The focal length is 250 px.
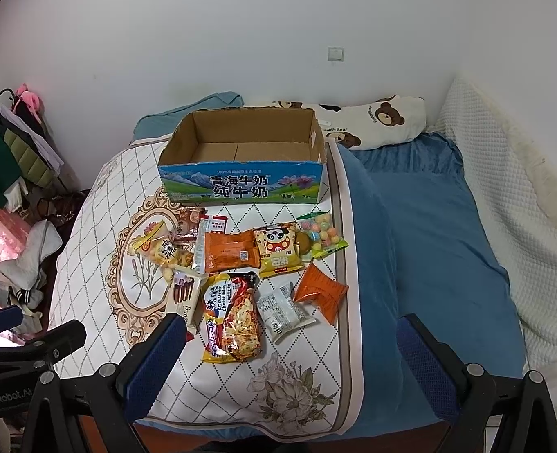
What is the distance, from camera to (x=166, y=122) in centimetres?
130.2

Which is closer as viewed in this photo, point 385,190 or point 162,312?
point 162,312

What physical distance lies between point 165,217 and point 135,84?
1.230m

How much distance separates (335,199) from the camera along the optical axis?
540mm

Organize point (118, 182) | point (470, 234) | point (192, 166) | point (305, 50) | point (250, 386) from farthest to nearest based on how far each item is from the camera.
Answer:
point (305, 50)
point (470, 234)
point (118, 182)
point (192, 166)
point (250, 386)

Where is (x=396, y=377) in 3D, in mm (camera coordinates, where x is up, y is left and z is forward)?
(-288, -224, 381)

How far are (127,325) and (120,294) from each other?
0.226 ft

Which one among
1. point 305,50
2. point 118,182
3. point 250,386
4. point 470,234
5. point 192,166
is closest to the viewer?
point 250,386

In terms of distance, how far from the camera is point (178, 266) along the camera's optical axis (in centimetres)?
44.8

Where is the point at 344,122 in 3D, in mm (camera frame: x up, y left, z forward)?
(545, -340, 1211)

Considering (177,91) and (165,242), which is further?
(177,91)

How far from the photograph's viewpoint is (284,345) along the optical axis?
0.392 m

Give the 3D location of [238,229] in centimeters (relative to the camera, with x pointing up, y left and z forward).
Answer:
(-0.5, 8.1, 50.7)

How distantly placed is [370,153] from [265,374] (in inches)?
43.98

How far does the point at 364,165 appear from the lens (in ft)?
3.713

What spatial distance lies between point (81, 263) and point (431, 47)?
176.0 cm

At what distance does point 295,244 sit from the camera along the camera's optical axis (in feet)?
1.524

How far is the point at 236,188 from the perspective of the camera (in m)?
0.498

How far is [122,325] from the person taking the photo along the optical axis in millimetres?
418

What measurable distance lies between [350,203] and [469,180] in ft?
3.145

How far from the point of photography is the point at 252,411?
1.144ft

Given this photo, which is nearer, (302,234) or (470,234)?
(302,234)

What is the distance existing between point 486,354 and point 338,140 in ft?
3.753
